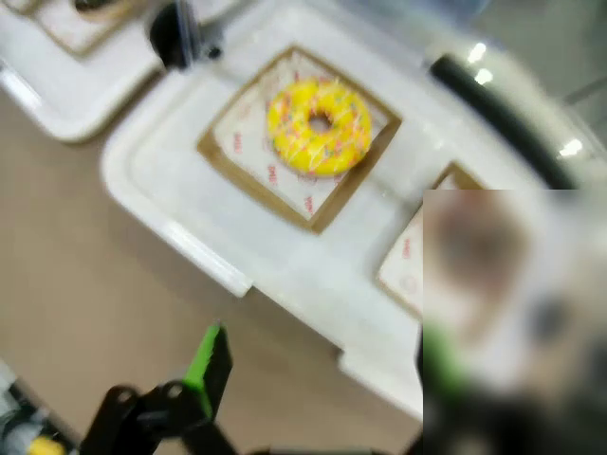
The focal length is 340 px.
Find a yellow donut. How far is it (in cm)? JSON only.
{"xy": [329, 152], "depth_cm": 28.1}
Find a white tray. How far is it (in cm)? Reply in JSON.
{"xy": [319, 277], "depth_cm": 30.3}
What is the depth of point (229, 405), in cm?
28.4
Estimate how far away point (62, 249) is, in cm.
27.3
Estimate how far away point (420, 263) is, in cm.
31.7
